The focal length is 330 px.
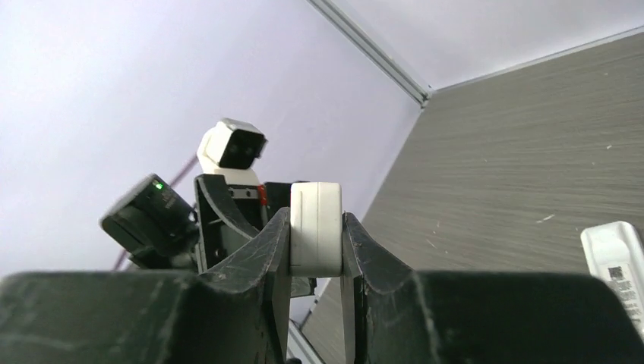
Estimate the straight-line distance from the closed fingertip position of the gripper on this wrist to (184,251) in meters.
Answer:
0.23

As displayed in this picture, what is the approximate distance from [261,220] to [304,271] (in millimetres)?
206

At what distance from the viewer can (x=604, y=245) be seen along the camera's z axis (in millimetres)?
358

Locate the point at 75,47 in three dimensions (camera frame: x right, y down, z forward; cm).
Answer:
(-48.9, -26.8, 64.0)

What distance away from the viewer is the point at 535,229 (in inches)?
17.81

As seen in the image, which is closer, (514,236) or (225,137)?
(225,137)

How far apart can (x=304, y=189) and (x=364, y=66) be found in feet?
2.78

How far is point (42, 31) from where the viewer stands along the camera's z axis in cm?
61.9

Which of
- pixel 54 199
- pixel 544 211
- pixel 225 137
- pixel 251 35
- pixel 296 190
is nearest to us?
pixel 296 190

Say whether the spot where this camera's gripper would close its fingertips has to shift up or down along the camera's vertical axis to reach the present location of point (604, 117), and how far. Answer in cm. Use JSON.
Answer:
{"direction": "up", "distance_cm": 11.1}

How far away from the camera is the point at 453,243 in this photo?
0.56m

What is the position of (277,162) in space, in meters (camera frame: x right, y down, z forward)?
(-0.114, -0.051, 0.808)

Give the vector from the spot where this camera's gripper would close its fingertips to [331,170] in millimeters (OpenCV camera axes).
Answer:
(23, -51, 716)

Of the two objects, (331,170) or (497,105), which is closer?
(497,105)

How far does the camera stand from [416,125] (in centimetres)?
88.3

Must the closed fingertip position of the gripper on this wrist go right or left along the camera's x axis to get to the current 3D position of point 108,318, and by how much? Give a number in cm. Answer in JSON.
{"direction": "left", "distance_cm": 1.8}

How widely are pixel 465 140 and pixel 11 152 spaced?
87.9cm

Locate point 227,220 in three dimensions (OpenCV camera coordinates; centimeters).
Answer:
(-6.9, 2.7, 23.6)

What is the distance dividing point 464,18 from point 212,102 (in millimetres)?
570

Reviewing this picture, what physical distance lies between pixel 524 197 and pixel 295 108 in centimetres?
53.9

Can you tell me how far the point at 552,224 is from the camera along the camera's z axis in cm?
43.7

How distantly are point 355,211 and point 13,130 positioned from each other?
0.75 metres

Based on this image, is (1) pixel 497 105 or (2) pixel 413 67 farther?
(2) pixel 413 67

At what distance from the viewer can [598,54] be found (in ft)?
1.75

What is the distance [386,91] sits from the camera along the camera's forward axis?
928 mm

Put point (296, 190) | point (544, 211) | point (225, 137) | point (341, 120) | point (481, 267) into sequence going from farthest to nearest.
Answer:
point (341, 120) → point (481, 267) → point (544, 211) → point (225, 137) → point (296, 190)

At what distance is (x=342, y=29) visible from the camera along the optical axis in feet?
2.82
